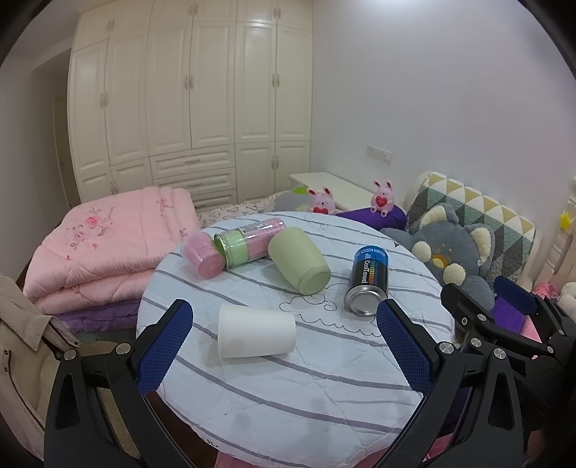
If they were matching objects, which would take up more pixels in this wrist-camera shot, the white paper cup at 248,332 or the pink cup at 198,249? The white paper cup.
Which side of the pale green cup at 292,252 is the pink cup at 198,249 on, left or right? Left.
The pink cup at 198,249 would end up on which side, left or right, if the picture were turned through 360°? Left.
